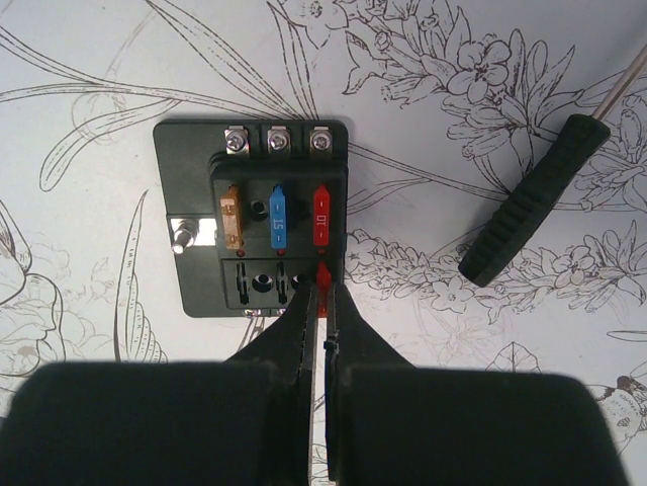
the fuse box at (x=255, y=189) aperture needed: 6.9 centimeters.
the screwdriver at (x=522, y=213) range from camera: 15.0 centimeters.
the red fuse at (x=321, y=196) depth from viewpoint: 12.9 centimeters.
